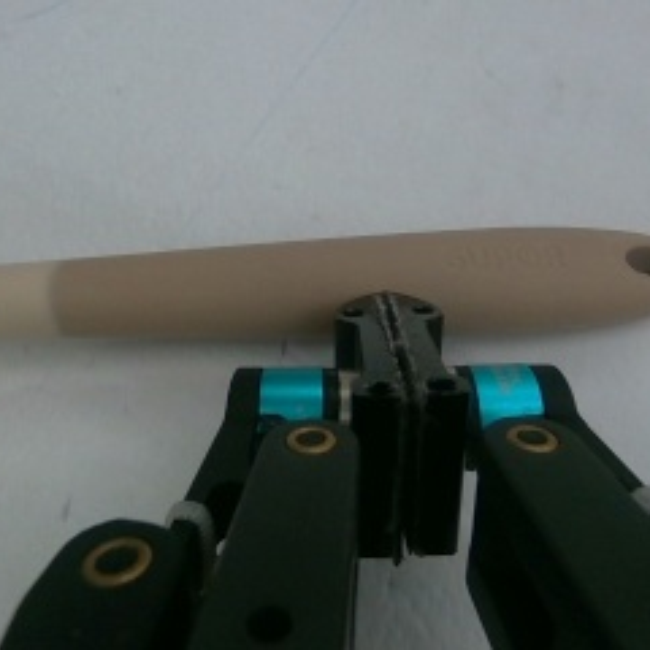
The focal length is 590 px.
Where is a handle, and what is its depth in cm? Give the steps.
Location: (291, 291)
Edges: (223, 247), (225, 339)
Size in the image = sqrt((225 - 223)^2 + (339 - 247)^2) = 92 px
True size ≈ 1.5 cm
Distance from the camera = focal length * true size / size in the image = 590 * 1.5 / 92 = 9.6 cm
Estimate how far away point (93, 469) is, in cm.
10.7
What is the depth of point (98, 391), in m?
0.114
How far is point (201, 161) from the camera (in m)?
0.140
